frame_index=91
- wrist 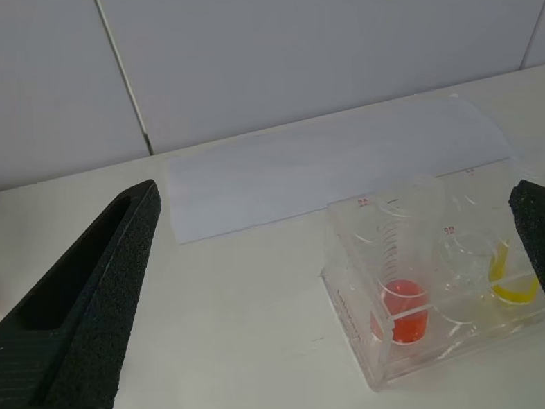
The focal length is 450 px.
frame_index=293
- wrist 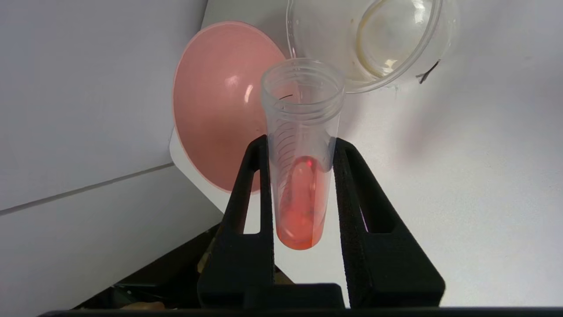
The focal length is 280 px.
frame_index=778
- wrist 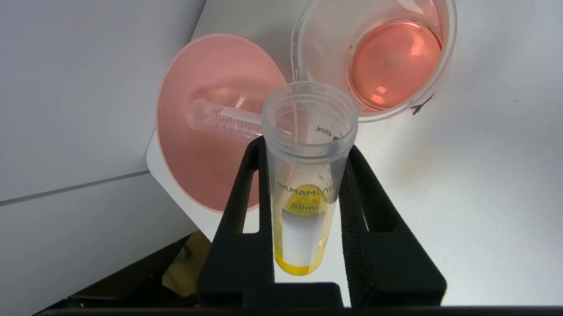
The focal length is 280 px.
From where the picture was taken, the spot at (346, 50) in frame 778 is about 23.7 centimeters away.
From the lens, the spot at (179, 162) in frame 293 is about 42.7 centimeters away.
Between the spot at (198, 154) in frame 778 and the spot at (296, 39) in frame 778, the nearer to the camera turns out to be the spot at (296, 39) in frame 778.
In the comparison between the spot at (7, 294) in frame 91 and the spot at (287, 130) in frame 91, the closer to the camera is the spot at (7, 294) in frame 91.
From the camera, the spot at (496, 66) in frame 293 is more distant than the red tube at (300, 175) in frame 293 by 8.1 centimeters.
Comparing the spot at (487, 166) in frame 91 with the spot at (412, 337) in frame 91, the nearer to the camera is the spot at (412, 337) in frame 91.
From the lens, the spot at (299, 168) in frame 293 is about 11.8 centimeters away.
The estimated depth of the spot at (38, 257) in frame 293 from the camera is 37.0 centimeters.
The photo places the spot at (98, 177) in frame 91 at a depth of 40.9 centimeters.
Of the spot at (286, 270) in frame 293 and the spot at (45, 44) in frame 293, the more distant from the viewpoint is the spot at (286, 270) in frame 293.
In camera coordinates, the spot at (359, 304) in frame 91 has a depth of 26.3 centimeters.
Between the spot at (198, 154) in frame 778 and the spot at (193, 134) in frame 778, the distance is 2.2 centimeters.
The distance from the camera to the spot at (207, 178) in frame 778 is 28.3 centimeters.
